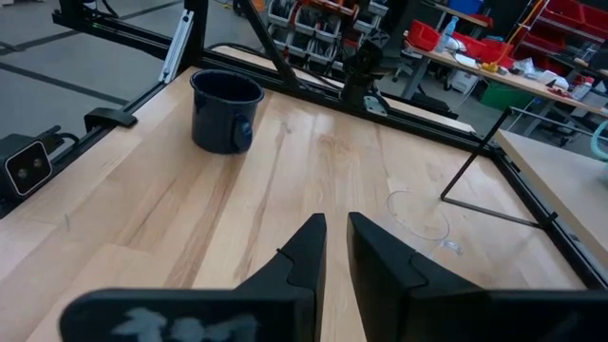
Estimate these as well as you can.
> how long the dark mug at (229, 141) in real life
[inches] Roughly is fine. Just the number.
5
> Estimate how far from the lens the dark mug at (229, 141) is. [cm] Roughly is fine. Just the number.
43
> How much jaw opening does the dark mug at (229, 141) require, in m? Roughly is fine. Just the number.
0.09
